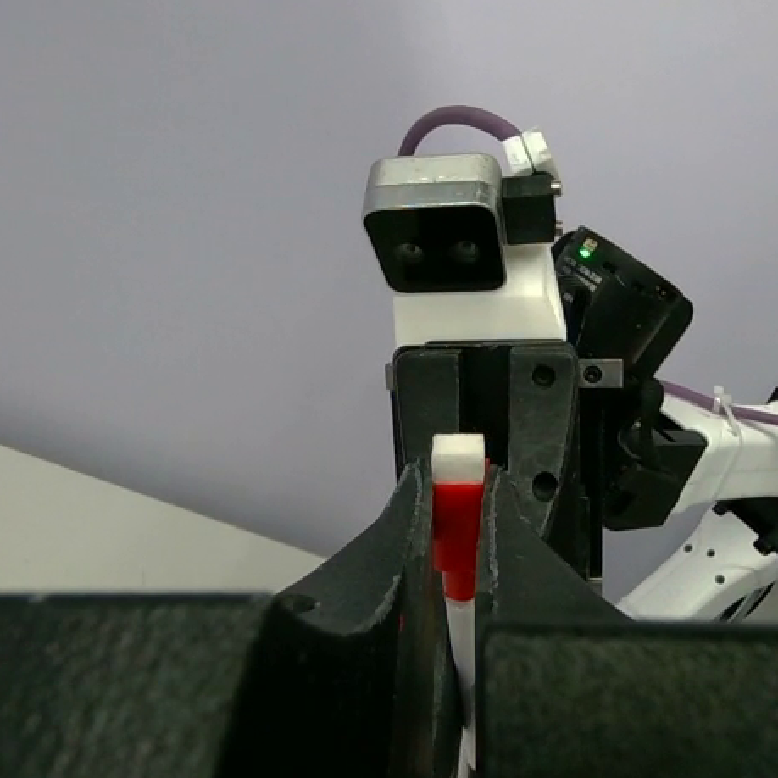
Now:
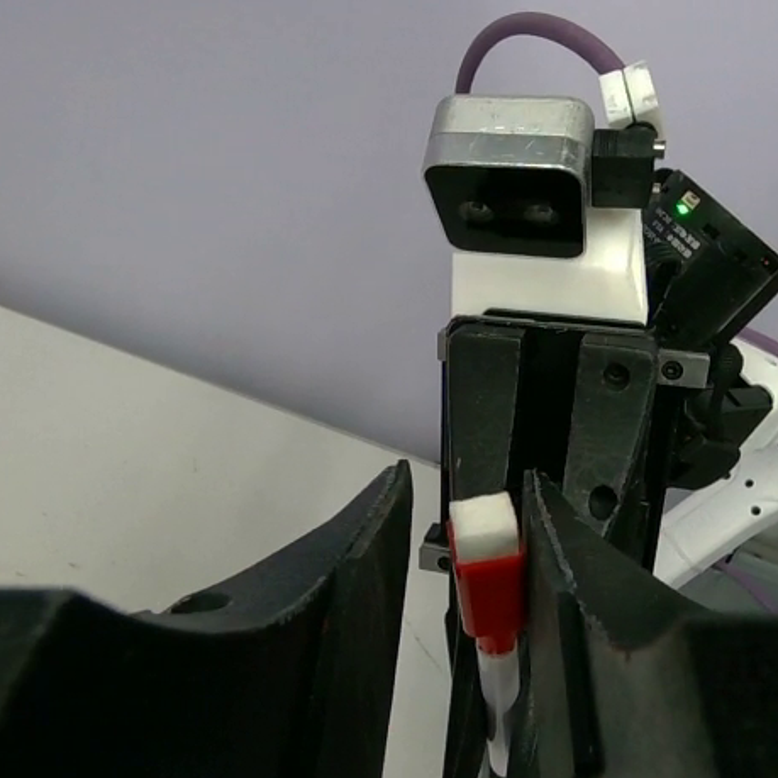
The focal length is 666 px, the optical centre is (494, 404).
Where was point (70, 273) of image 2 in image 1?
[32, 394]
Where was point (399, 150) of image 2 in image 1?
[357, 266]
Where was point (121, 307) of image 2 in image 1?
[81, 427]
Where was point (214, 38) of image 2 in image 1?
[190, 172]
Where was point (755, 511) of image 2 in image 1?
[719, 579]
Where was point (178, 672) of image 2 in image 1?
on the gripper
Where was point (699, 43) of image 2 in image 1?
[620, 166]
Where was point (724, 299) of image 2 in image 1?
moved
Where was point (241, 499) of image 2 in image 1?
hidden
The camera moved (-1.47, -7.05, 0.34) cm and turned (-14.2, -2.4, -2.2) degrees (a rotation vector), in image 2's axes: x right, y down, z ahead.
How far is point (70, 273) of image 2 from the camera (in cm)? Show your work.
In image 1: (32, 394)
Lens distortion: small
Without the rotation = (32, 394) rotated by (14.2, 2.4, 2.2) degrees = (60, 210)
Shift in y = 210 - 273 = -63 px
Pixels from centre = 210 - 404 = -194 px
Depth = (focal length · move down - pixels from centre · move ahead) / shift = (666 · (-7.05) - (-194) · 0.34) / (-63) = (-4695.3 - (-65.96)) / (-63) = -4629.34 / (-63) = 73.5 cm
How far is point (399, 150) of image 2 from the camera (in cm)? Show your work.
In image 1: (357, 266)
Lens distortion: small
Without the rotation = (357, 266) rotated by (14.2, 2.4, 2.2) degrees = (384, 77)
Shift in y = 77 - 150 = -73 px
Pixels from centre = 77 - 404 = -327 px
Depth = (focal length · move down - pixels from centre · move ahead) / shift = (666 · (-7.05) - (-327) · 0.34) / (-73) = (-4695.3 - (-111.18)) / (-73) = -4584.12 / (-73) = 62.8 cm
